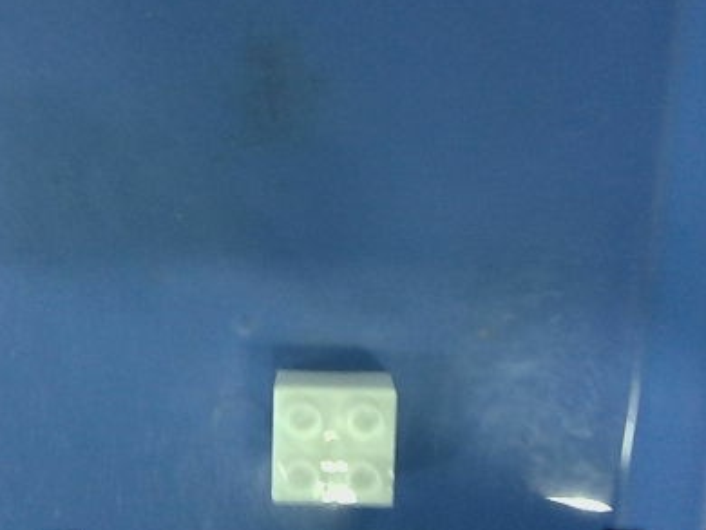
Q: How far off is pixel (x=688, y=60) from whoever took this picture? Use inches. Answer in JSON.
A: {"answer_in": 10}
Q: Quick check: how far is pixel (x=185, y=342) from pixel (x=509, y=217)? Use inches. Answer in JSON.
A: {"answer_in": 4}
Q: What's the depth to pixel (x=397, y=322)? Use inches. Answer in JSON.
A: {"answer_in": 10}
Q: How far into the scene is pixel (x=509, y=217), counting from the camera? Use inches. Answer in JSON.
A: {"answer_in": 10}
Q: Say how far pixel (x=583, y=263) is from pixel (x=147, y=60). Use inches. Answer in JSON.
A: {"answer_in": 6}
